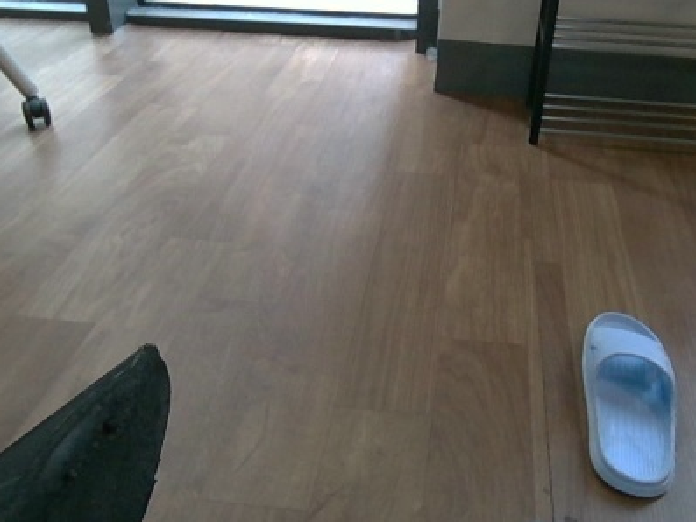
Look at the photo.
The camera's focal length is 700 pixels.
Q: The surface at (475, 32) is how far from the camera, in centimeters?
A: approx. 130.5 centimeters
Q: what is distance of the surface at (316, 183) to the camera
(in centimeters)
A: approx. 112.4 centimeters
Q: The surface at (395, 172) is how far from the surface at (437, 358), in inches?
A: approx. 17.1 inches
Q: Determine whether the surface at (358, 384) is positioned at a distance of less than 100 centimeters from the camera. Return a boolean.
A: true
